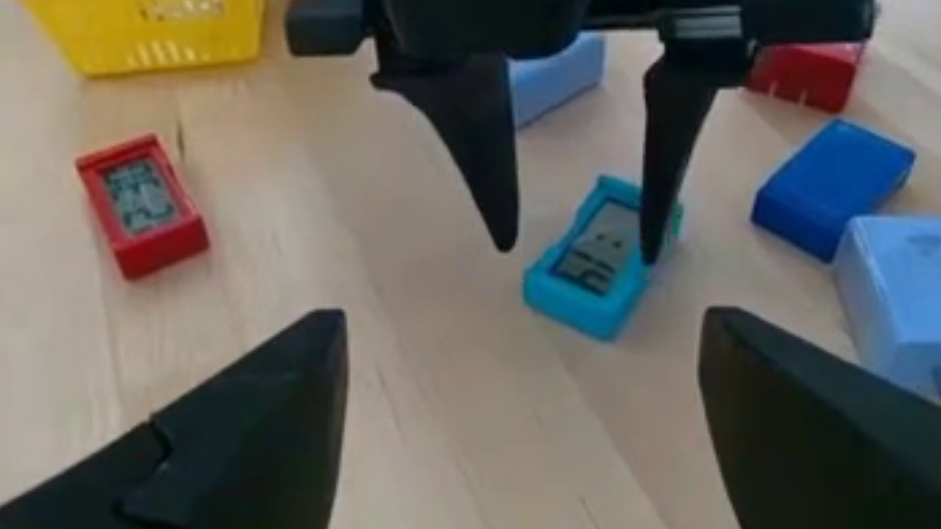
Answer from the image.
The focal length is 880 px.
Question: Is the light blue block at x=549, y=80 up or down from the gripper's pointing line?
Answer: down

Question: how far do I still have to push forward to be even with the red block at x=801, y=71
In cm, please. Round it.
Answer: 28

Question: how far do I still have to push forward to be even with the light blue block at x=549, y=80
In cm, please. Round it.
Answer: 28

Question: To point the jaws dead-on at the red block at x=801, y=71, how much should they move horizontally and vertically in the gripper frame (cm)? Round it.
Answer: right: 14 and down: 3

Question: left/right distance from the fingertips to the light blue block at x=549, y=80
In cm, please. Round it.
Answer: right: 3

